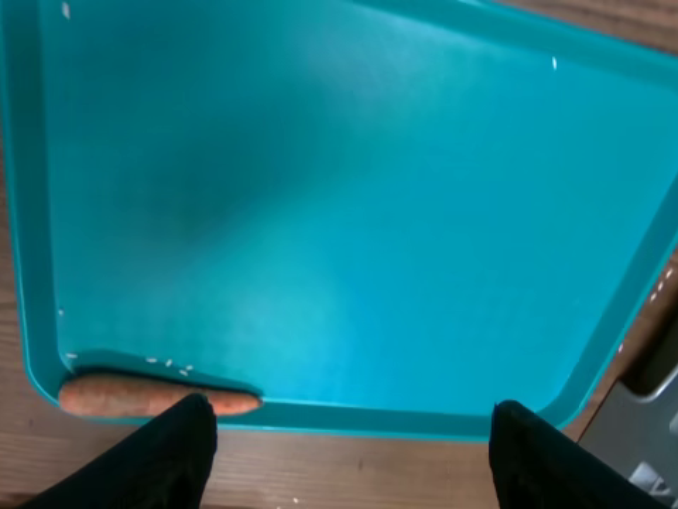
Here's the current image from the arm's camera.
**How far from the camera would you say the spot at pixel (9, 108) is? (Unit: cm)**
The camera is 22.3cm from the spot at pixel (9, 108).

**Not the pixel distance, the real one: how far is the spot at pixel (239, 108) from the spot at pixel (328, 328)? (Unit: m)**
About 0.155m.

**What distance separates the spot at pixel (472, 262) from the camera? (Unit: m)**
It's about 0.309m away.

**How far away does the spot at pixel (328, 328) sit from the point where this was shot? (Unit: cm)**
Around 32.0cm.

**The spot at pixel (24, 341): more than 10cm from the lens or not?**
Yes

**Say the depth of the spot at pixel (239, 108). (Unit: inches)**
Depth: 9.8in.

